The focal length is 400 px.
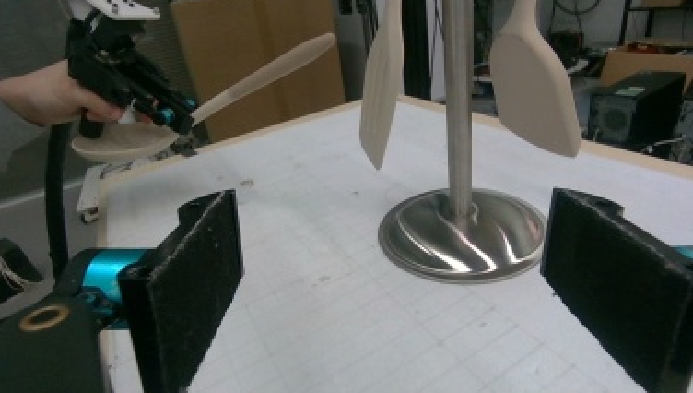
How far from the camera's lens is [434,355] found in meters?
0.247

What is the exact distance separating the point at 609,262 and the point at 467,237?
265mm

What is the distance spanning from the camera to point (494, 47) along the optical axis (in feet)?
1.044

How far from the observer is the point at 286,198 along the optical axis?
0.468 metres

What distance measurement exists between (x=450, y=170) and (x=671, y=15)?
10.749 ft

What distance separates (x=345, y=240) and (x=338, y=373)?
0.472 feet

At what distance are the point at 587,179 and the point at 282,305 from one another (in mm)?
323

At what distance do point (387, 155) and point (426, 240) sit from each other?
0.211 meters

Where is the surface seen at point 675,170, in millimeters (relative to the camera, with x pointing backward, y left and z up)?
(-394, -329, 26)

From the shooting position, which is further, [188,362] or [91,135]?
[91,135]

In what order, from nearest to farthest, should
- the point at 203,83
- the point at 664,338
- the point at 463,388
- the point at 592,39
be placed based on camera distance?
1. the point at 664,338
2. the point at 463,388
3. the point at 203,83
4. the point at 592,39

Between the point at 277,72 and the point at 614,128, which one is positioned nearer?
the point at 277,72

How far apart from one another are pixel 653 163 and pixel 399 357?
357 millimetres

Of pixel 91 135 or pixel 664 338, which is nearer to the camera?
pixel 664 338

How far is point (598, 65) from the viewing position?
2820 millimetres

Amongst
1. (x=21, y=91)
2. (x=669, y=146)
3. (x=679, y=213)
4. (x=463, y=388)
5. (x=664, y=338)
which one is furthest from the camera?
(x=669, y=146)

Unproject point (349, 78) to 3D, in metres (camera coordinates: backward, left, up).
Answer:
(-2.533, -0.018, 0.746)

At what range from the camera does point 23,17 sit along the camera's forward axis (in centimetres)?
217.3

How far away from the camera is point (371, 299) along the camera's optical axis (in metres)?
0.299

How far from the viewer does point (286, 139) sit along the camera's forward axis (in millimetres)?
652

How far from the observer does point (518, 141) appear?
51.0cm

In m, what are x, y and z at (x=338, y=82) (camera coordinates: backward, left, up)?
(-2.136, 0.044, 0.609)

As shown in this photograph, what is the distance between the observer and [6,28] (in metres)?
2.156
